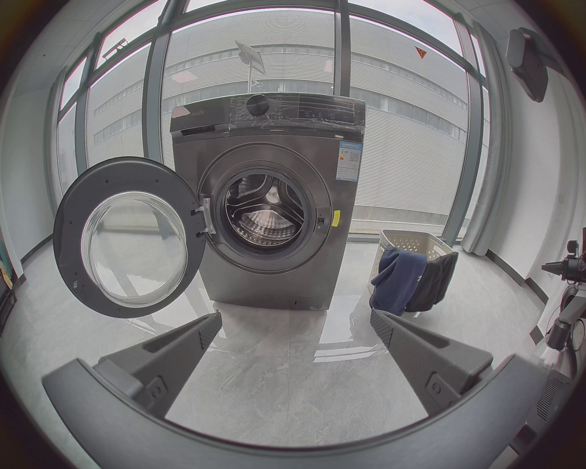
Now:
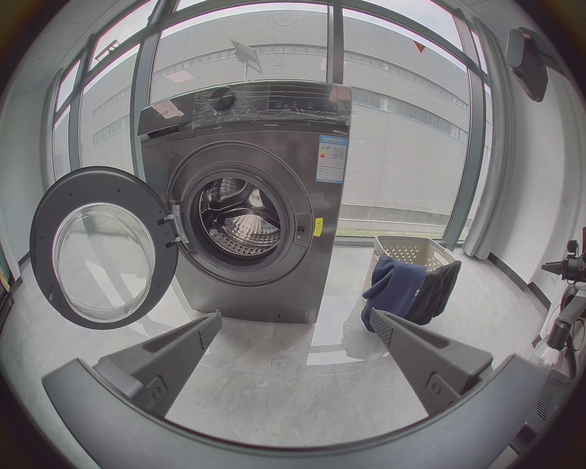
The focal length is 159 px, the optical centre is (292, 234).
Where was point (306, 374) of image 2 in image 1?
[323, 356]
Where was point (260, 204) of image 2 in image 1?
[277, 200]
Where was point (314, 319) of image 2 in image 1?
[327, 306]
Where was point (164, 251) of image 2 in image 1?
[194, 240]
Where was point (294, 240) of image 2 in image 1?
[314, 230]
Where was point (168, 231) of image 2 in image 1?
[199, 221]
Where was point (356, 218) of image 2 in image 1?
[357, 218]
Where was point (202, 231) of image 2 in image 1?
[227, 224]
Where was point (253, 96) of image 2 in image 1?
[284, 105]
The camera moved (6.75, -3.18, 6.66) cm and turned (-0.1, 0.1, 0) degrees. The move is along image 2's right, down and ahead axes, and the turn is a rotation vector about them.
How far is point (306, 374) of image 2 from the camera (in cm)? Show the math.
Match in image 1: (323, 356)
Lens distortion: too large to triangulate
Depth by eye ≈ 45.5 cm
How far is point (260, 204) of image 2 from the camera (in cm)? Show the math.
Match in image 1: (277, 200)
Lens distortion: small
Without the rotation = (277, 200) rotated by (0.1, -0.1, 0) degrees = (277, 200)
Shift in x = 277 - 260 = 17 px
Pixels from centre = 277 - 292 = -15 px
Depth = (focal length × move right - pixels from centre × move ahead) / shift = (159 × 6.75 - (-15) × 6.66) / 17 = (1073.25 - (-99.9)) / 17 = 1173.15 / 17 = 69.0 cm
